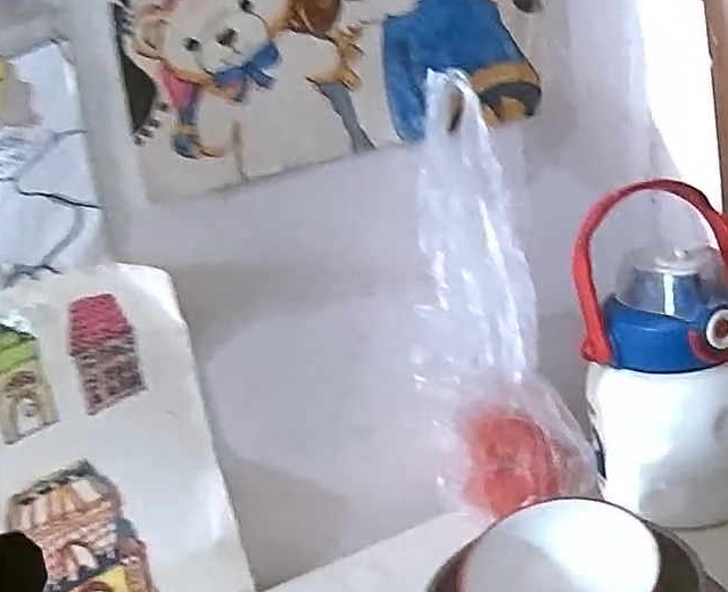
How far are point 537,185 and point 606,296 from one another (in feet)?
0.321

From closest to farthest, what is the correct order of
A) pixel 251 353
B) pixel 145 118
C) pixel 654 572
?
1. pixel 654 572
2. pixel 145 118
3. pixel 251 353

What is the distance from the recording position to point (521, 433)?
46.7cm

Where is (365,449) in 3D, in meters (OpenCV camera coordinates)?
(0.000, 0.095, 0.525)

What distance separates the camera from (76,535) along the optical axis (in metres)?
0.459

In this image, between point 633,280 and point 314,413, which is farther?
point 314,413

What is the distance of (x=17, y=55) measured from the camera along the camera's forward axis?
40.9 cm

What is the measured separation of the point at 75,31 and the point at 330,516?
328 mm

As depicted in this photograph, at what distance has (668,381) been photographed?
43.5 cm

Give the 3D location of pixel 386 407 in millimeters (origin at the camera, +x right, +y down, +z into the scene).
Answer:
(14, 69, 526)

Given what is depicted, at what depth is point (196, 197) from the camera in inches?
18.12

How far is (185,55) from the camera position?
0.444m

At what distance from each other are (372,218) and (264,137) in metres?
0.083

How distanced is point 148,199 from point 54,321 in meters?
0.082

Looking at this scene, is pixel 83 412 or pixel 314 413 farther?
pixel 314 413

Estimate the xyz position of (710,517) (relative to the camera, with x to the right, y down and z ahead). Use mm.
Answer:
(199, 127, 446)

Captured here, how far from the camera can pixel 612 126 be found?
0.553 m

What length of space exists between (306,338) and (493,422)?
121 mm

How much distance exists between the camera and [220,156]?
460 millimetres

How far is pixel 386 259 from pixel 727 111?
0.764 ft

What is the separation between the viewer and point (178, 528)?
1.573 ft

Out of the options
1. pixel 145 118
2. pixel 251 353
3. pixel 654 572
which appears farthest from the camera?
pixel 251 353

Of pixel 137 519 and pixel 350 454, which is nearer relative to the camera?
pixel 137 519
